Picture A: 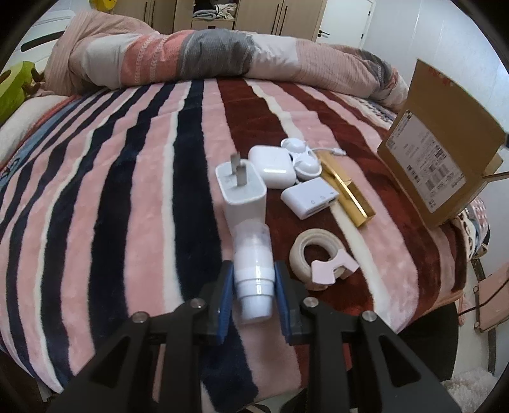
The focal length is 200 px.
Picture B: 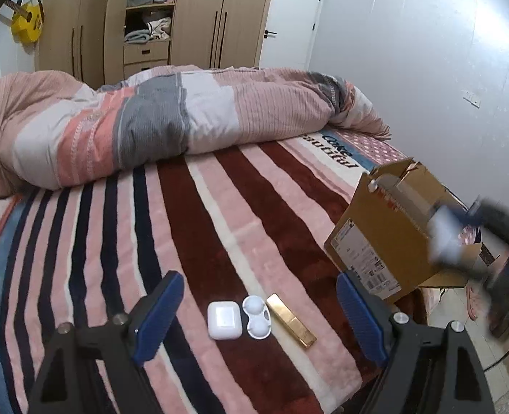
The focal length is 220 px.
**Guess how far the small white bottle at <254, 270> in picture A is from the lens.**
About 107 mm.

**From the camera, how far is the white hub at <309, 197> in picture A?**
Maybe 160 mm.

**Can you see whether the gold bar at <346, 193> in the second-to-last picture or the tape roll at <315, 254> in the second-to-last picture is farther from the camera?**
That would be the gold bar.

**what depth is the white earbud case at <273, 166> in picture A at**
Maybe 175 mm.

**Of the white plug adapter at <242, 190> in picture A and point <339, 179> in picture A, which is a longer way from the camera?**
Point <339, 179> in picture A.

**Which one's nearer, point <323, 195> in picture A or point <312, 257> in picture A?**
It's point <312, 257> in picture A.

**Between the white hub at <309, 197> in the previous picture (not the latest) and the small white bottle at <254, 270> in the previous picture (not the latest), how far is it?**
They're about 84 mm apart.

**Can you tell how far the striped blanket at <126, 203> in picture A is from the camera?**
The depth is 141 mm.

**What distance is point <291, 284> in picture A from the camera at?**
Point <291, 284> in picture A sits about 92 mm away.

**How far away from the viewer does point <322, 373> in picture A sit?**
It's roughly 41 mm from the lens.

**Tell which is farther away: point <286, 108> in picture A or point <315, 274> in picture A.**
Farther: point <286, 108> in picture A

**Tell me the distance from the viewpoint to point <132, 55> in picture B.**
The camera is 1357 mm from point <132, 55> in picture B.

